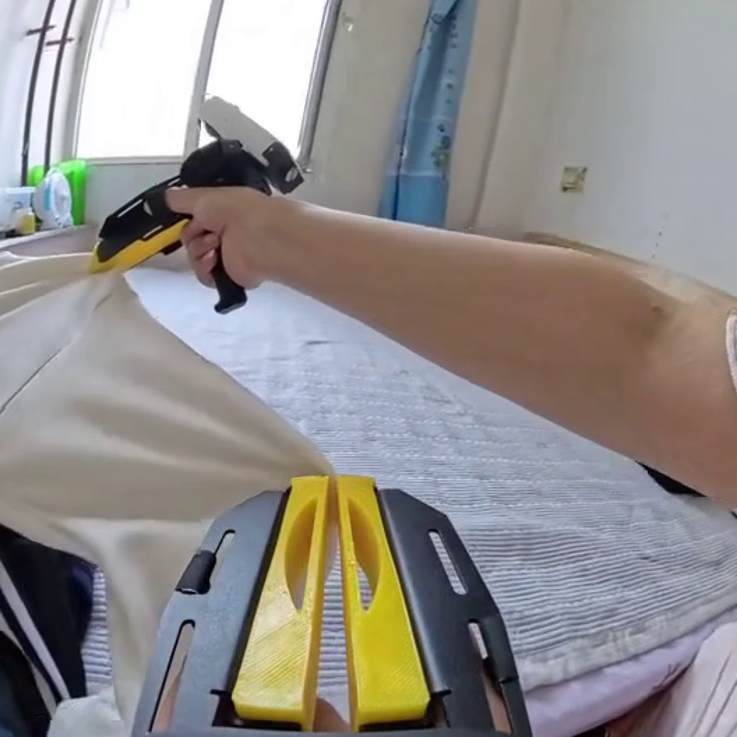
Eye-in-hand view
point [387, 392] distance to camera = 88 centimetres.
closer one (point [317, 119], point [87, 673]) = Point [87, 673].
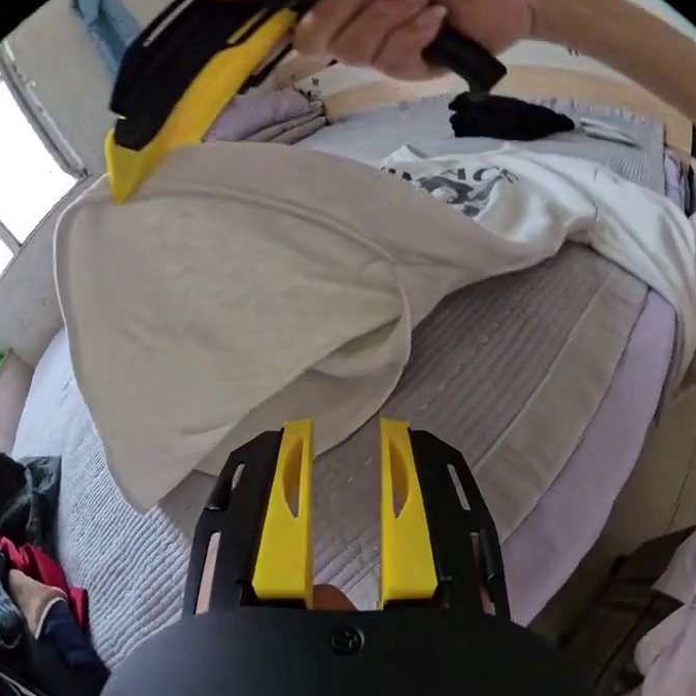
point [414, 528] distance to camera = 7 centimetres.
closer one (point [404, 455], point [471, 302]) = Point [404, 455].
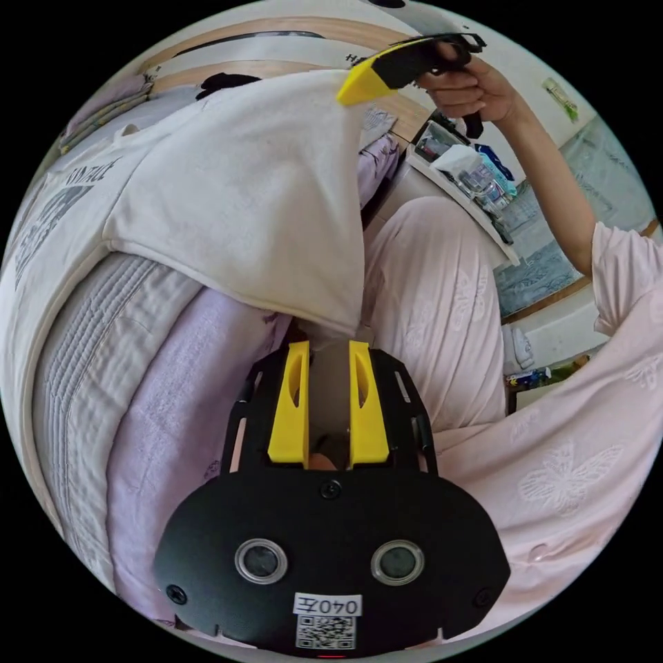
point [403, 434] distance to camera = 7 centimetres.
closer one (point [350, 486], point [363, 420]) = Point [350, 486].
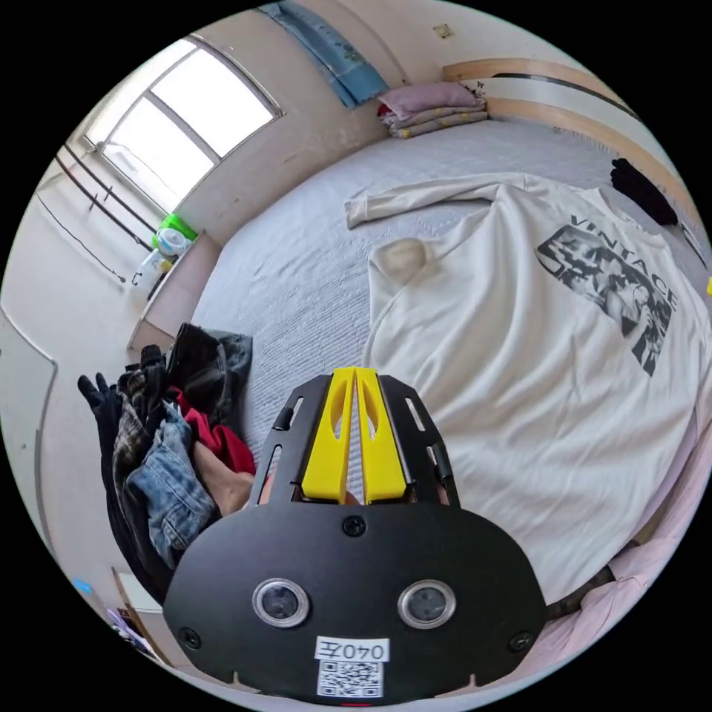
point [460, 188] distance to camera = 34 centimetres.
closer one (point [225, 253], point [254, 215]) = Point [225, 253].
